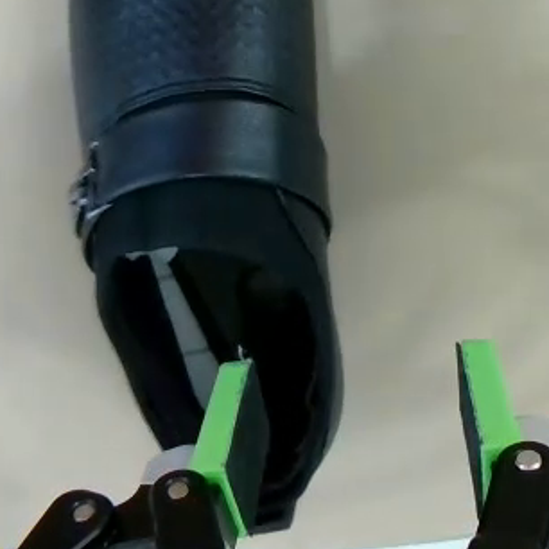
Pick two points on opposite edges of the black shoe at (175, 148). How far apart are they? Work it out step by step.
Real span ≈ 6.6 cm
Endpoints: (89, 155), (319, 138)
Span in the image = √((319 - 89)² + (155 - 138)²) = 231 px
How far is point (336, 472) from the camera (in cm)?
30.6
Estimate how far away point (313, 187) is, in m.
0.18
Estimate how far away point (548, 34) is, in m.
0.24
